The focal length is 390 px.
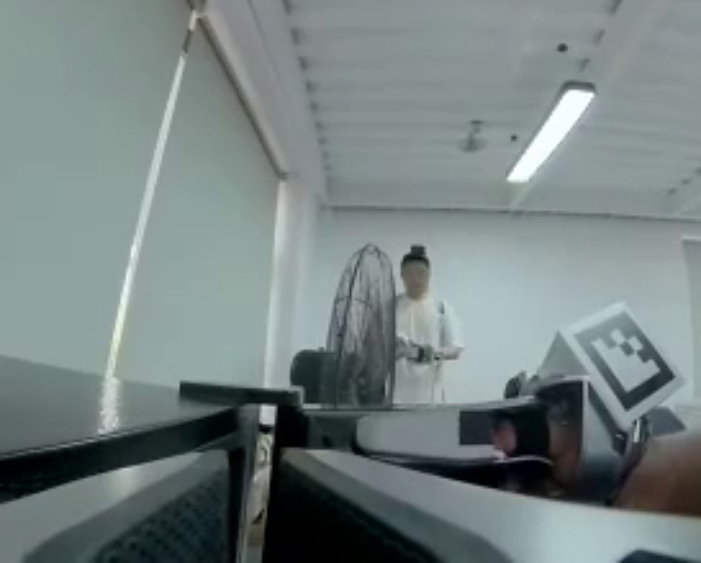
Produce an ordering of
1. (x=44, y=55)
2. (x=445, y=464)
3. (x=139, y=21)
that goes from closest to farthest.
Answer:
(x=445, y=464) → (x=44, y=55) → (x=139, y=21)

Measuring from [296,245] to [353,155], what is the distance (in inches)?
39.34

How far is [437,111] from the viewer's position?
105.69 inches

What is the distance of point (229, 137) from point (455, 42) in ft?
4.636

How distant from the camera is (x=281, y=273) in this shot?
2.808 m

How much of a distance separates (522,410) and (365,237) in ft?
11.646

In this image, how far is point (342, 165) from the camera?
3.408 meters

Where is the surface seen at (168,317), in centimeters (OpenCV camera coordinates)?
(-70.5, 14.9, 139.3)

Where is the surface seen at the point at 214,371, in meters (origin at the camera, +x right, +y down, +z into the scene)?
(-0.680, 0.470, 1.866)

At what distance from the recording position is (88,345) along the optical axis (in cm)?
94.2

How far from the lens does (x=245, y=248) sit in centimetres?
218.9

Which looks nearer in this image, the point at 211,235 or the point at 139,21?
the point at 139,21

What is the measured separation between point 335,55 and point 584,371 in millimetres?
2389

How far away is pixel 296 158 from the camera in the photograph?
2700mm

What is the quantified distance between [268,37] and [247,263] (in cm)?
127.8

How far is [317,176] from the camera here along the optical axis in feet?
10.827

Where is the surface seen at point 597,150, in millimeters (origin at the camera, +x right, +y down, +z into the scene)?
(2040, -1017, 2954)

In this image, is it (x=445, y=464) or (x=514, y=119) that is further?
(x=514, y=119)

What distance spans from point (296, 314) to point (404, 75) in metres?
1.794

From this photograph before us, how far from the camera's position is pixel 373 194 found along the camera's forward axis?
369.3cm

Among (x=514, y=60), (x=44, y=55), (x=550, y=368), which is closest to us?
(x=550, y=368)

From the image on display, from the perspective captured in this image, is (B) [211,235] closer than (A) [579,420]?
No

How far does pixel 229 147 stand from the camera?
1885 millimetres
